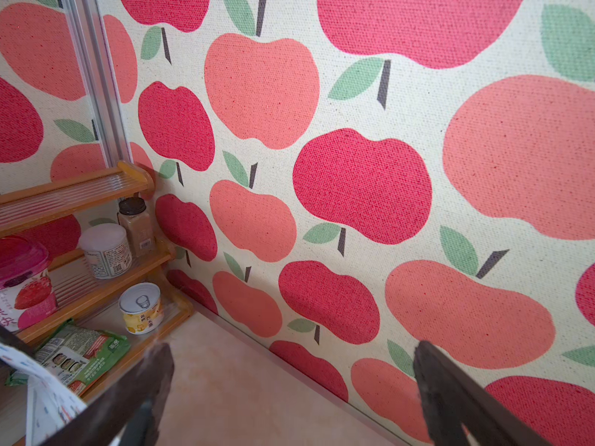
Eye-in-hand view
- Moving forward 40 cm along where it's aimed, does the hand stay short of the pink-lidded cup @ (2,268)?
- Nope.
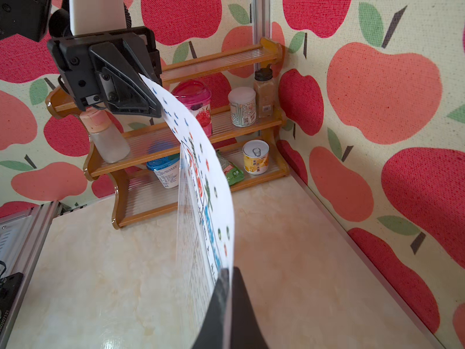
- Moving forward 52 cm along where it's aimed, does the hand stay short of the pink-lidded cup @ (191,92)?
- Nope.
